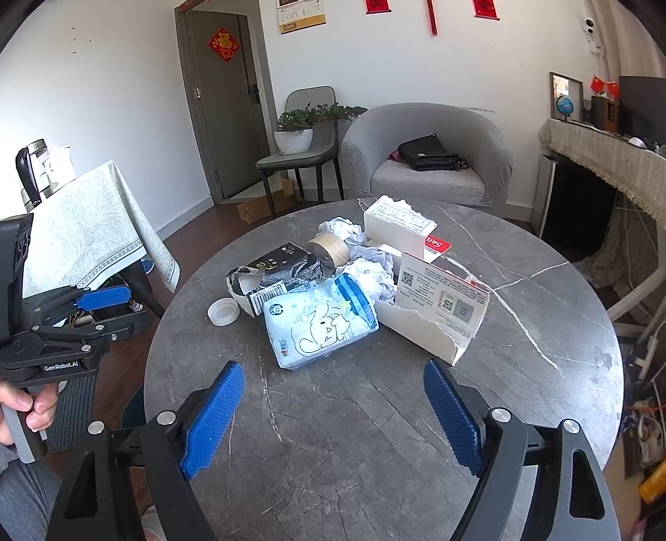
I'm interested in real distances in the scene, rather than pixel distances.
[request] From the point at (545, 236), how far is the point at (243, 187)?
[reply] 102.9 in
[request] Which is closest to the camera between the point at (181, 438) and the point at (547, 396)?
[reply] the point at (181, 438)
[request] How far is the point at (244, 64) from me, looking through this camera?
[reply] 83.1 in
[request] Could you check which is nearer to the camera, the point at (200, 94) or the point at (545, 236)?
[reply] the point at (545, 236)
[request] Is the separation between the point at (449, 504) and the camera under 7 in?
[reply] yes
[request] Need depth of the point at (243, 187) from the camera.
[reply] 101.8 in
